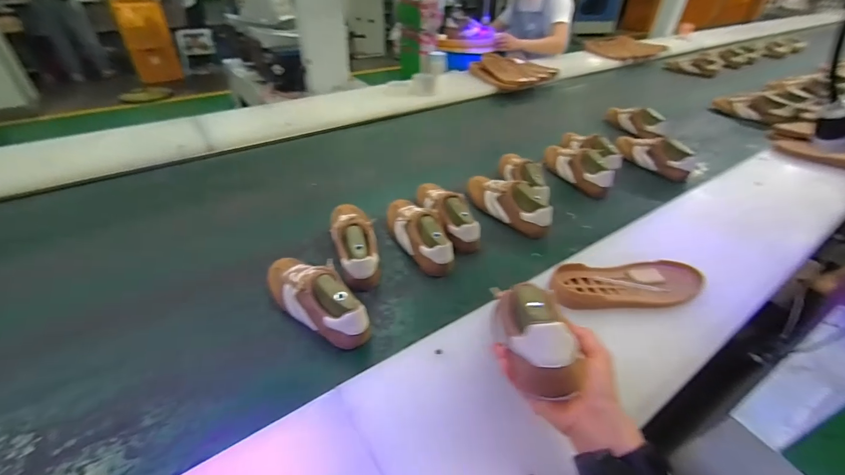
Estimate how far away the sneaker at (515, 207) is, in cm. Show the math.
Edges: (470, 177), (551, 224)
Real size across the view ~ 21.7 cm
Apparent size = sqrt((551 - 470)**2 + (224 - 177)**2) = 94 px
Focal length ~ 370 px
Distance = focal length * real size / apparent size = 370 * 21.7 / 94 = 85.4 cm
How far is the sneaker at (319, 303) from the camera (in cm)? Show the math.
Edges: (284, 258), (352, 349)
Real size across the view ~ 18.9 cm
Apparent size = sqrt((352 - 284)**2 + (349 - 258)**2) = 114 px
Distance = focal length * real size / apparent size = 370 * 18.9 / 114 = 61.3 cm
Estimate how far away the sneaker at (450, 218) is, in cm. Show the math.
Edges: (423, 183), (478, 249)
Real size across the view ~ 18.9 cm
Apparent size = sqrt((478 - 423)**2 + (249 - 183)**2) = 86 px
Distance = focal length * real size / apparent size = 370 * 18.9 / 86 = 81.3 cm
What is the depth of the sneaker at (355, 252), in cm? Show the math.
Edges: (342, 204), (368, 290)
Real size across the view ~ 17.6 cm
Apparent size = sqrt((368 - 342)**2 + (290 - 204)**2) = 90 px
Distance = focal length * real size / apparent size = 370 * 17.6 / 90 = 72.4 cm
